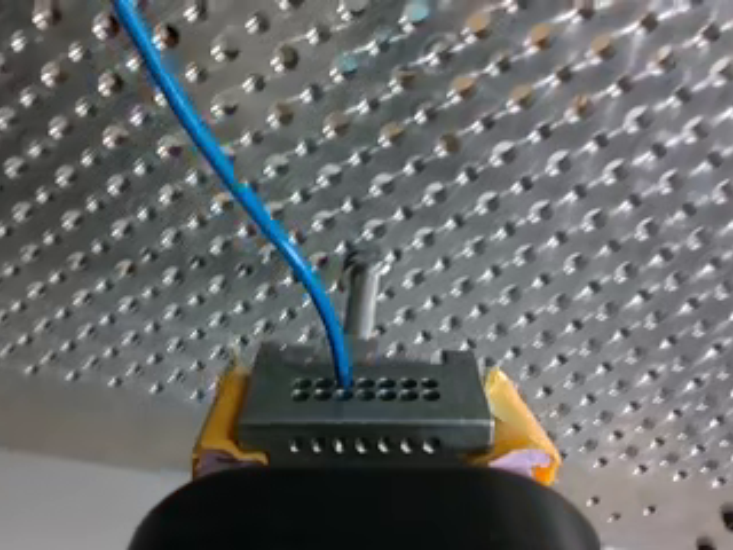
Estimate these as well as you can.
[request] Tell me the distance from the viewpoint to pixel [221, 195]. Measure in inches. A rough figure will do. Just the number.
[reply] 11
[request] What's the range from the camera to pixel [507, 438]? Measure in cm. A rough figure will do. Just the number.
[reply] 12
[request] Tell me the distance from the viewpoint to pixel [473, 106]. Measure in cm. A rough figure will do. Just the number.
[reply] 24
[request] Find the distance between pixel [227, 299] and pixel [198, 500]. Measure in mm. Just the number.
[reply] 217
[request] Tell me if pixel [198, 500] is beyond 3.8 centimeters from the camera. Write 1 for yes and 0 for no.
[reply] 1
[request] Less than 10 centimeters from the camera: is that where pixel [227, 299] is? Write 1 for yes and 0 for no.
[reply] 0
